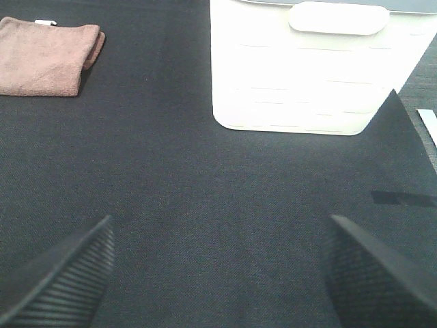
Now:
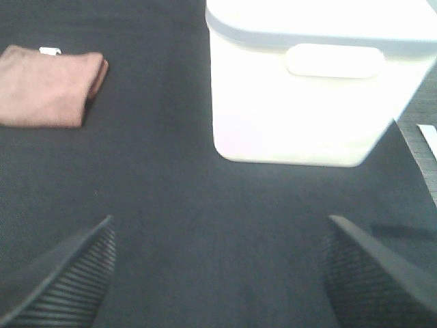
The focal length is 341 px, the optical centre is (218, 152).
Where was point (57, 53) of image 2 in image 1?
[51, 24]
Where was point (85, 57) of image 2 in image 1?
[81, 28]
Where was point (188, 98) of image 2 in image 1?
[186, 69]
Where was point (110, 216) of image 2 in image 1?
[108, 182]
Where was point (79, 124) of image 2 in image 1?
[75, 93]
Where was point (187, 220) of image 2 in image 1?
[185, 186]
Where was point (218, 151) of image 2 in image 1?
[216, 119]
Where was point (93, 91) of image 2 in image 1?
[90, 61]
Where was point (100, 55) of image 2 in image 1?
[96, 27]
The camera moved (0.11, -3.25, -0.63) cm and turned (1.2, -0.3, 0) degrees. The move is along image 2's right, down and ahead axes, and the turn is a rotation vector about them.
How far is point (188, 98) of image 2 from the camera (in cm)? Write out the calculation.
Match in image 1: (186, 69)
Lens distortion: small
Corrected for the turn = (186, 69) rotated by (-1.2, 0.3, 0) degrees = (188, 77)
Shift in y = 77 - 98 = -21 px
Pixels from centre = 77 - 152 = -75 px
Depth = (focal length * move down - pixels from centre * move ahead) / shift = (341 * (-3.25) - (-75) * (-0.63)) / (-21) = (-1108.25 - 47.25) / (-21) = -1155.5 / (-21) = 55.0 cm
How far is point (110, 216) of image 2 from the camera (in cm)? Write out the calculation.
Match in image 1: (108, 182)
Lens distortion: small
Corrected for the turn = (108, 182) rotated by (-1.2, 0.3, 0) degrees = (110, 189)
Shift in y = 189 - 216 = -27 px
Pixels from centre = 189 - 152 = 37 px
Depth = (focal length * move down - pixels from centre * move ahead) / shift = (341 * (-3.25) - 37 * (-0.63)) / (-27) = (-1108.25 - (-23.31)) / (-27) = -1084.94 / (-27) = 40.2 cm
